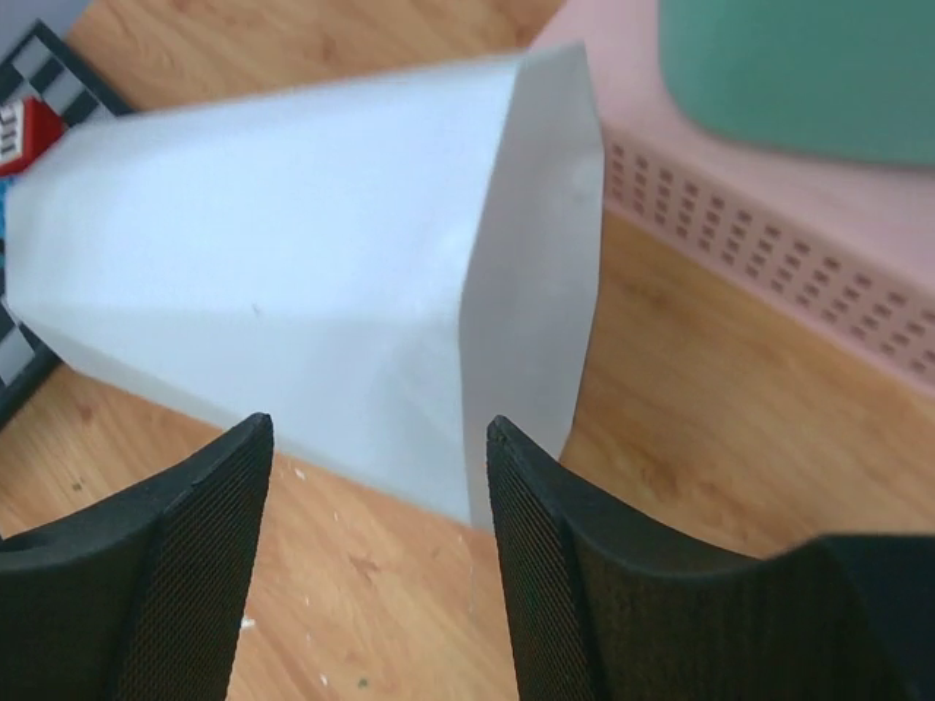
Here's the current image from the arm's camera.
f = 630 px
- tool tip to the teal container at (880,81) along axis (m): 0.136
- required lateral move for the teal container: right
